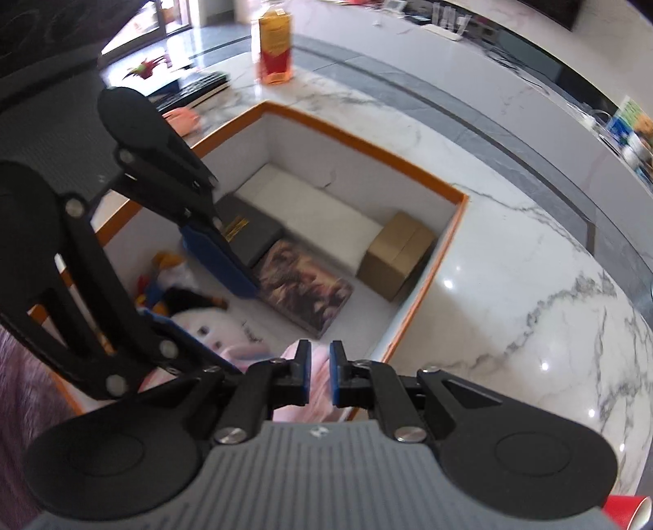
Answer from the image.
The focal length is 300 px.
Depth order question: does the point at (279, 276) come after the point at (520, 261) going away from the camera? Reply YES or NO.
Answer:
NO
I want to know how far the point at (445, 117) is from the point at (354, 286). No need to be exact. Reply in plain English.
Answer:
The point at (445, 117) and the point at (354, 286) are 129 cm apart.
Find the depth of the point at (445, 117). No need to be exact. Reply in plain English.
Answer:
The distance between the camera and the point at (445, 117) comes out to 120 cm.
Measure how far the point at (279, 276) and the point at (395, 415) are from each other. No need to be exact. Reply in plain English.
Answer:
The distance separating the point at (279, 276) and the point at (395, 415) is roughly 22 cm.
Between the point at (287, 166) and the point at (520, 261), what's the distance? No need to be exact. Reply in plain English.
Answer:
The distance from the point at (287, 166) to the point at (520, 261) is 31 cm.
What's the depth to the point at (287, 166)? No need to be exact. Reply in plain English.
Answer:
The distance from the camera to the point at (287, 166) is 32 cm.
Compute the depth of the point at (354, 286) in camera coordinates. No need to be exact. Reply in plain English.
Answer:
The point at (354, 286) is at a depth of 30 cm.
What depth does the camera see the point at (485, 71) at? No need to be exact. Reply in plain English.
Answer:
The point at (485, 71) has a depth from the camera of 108 cm.
